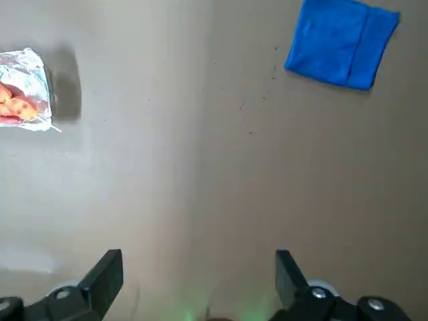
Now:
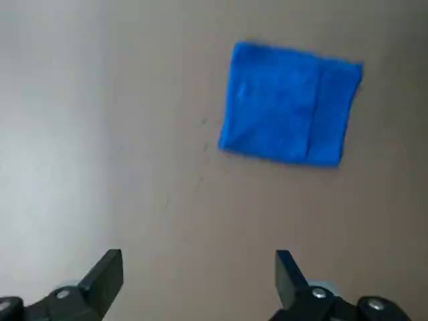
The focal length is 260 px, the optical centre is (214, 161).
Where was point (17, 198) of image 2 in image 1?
[145, 94]
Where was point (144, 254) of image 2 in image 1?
[222, 143]
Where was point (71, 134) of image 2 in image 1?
[186, 52]
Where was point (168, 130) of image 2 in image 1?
[251, 54]
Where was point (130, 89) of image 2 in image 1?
[229, 23]
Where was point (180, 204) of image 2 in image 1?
[252, 109]
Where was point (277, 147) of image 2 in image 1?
[326, 71]
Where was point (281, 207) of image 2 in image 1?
[323, 118]
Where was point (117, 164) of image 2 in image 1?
[213, 76]
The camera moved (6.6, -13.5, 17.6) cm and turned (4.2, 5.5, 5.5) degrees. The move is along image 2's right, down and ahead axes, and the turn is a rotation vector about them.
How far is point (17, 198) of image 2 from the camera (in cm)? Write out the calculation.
Match in image 1: (145, 94)
Lens distortion: small
With the camera's turn undone = (145, 94) rotated by (-4.2, -5.5, -5.5) degrees = (113, 120)
Parallax in x = 113 - 17 = 96 px
Pixels from centre = 113 - 214 = -101 px
Depth = (focal length * move right - pixels from centre * move ahead) / parallax = (260 * 6.6 - (-101) * 17.6) / 96 = (1716 - (-1777.6)) / 96 = 3493.6 / 96 = 36.4 cm
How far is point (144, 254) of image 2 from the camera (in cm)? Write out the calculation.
Match in image 1: (222, 143)
Lens distortion: small
With the camera's turn undone = (222, 143) rotated by (-4.2, -5.5, -5.5) degrees = (196, 163)
Parallax in y = 163 - 254 = -91 px
Pixels from centre = 163 - 161 = 2 px
Depth = (focal length * move down - pixels from centre * move ahead) / parallax = (260 * (-13.5) - 2 * 17.6) / (-91) = (-3510 - 35.2) / (-91) = -3545.2 / (-91) = 39.0 cm
